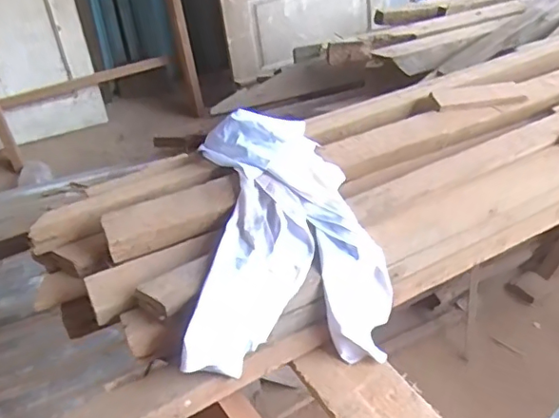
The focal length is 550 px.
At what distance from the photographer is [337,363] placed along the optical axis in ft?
2.421

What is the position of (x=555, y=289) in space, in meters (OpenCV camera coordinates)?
(0.946, 0.275, 1.881)

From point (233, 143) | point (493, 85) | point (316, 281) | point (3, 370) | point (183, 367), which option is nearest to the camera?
point (183, 367)

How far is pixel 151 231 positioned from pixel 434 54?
127.6 centimetres

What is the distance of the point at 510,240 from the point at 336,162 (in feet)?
0.989

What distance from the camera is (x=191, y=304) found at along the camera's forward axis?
0.677 m

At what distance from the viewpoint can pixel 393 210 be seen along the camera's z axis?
0.788m

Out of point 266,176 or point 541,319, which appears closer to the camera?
point 266,176

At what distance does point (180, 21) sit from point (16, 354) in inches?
69.31

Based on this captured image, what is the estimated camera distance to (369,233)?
75.0 centimetres

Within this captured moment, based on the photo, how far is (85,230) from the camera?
31.35 inches

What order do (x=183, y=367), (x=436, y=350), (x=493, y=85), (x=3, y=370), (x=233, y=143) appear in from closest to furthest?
(x=183, y=367) → (x=233, y=143) → (x=493, y=85) → (x=3, y=370) → (x=436, y=350)

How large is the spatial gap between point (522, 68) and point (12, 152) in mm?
2394

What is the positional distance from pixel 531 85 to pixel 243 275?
66.7 centimetres

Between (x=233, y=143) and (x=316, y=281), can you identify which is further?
(x=233, y=143)

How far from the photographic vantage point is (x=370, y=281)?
2.416 feet

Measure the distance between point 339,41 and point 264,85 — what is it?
29.6 centimetres

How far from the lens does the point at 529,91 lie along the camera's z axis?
988 mm

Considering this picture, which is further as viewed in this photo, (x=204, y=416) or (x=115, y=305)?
(x=204, y=416)

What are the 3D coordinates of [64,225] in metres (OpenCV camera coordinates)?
(-0.310, 0.024, 0.792)

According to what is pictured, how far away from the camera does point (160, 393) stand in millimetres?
671

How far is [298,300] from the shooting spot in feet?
2.295

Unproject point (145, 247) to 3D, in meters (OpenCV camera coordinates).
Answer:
(-0.185, 0.053, 0.759)
